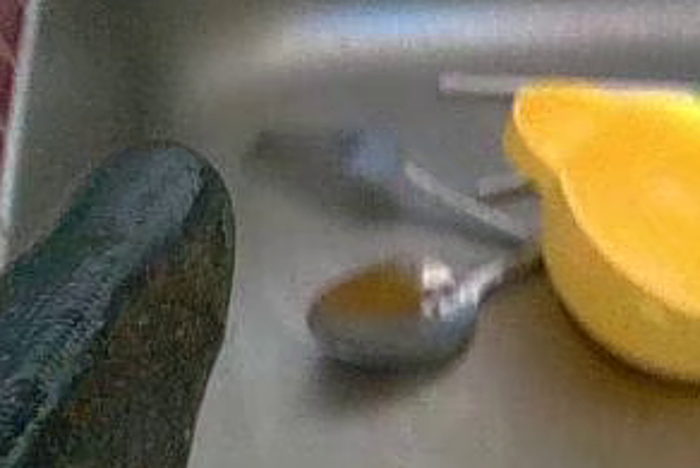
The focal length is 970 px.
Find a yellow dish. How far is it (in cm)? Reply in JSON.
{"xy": [691, 226], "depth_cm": 32.9}
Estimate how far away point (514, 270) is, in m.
0.353
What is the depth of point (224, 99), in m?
0.367
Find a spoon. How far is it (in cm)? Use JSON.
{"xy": [396, 315], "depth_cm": 31.8}
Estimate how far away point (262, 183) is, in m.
0.362
